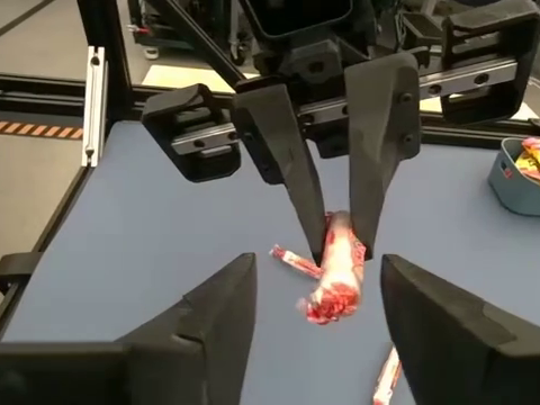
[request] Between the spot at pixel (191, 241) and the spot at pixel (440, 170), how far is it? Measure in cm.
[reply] It's about 36.7 cm.
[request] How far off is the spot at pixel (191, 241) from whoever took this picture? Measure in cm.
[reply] Somewhere near 39.3 cm.
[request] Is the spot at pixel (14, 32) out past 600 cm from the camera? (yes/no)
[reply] no
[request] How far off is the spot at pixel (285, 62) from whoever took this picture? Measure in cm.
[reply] Approximately 17.3 cm.
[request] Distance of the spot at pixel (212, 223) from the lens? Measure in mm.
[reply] Maybe 414 mm.
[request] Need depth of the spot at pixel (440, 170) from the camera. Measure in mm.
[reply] 521 mm or so.
